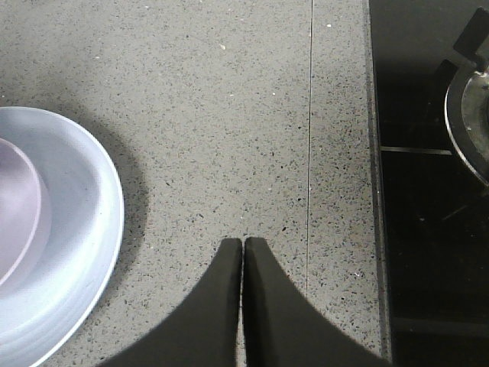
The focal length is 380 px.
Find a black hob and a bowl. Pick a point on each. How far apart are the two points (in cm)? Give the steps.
Black hob: at (435, 198), depth: about 30.9 cm
Bowl: at (24, 198), depth: about 30.6 cm
Difference across the image: about 33.3 cm
Depth difference = 30.9 - 30.6 = 0.3 cm
Straight-line distance = sqrt(difference across the image^2 + depth difference^2) = sqrt(33.3^2 + 0.3^2) = 33.3 cm
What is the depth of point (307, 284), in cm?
28.3
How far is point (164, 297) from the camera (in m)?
0.283
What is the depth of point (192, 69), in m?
0.382
